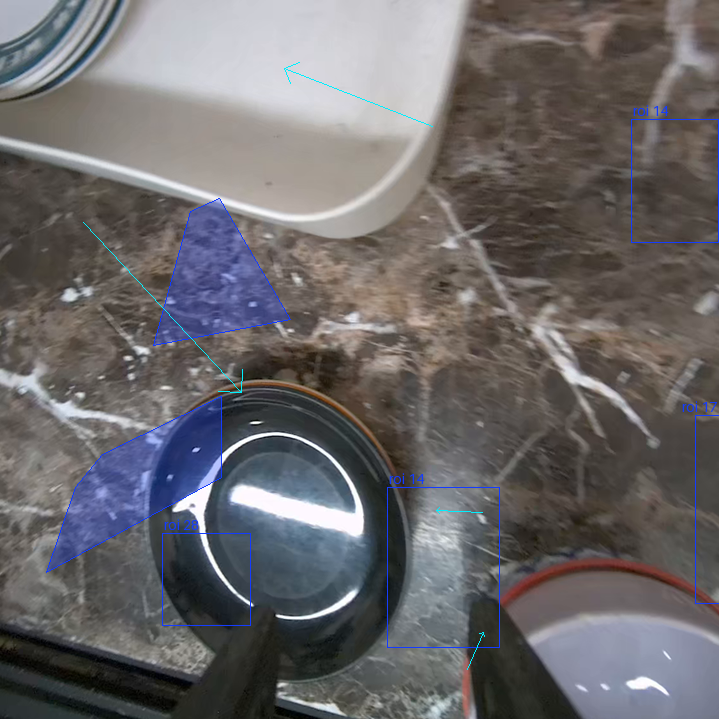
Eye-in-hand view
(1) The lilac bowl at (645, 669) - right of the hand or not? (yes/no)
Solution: Yes
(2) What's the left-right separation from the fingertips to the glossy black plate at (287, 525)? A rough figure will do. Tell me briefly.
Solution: Approximately 2 inches left.
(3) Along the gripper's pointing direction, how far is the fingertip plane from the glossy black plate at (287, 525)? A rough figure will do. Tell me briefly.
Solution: Around 5 inches forward.
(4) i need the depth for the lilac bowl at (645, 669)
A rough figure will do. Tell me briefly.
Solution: Roughly 6 inches from the viewpoint.
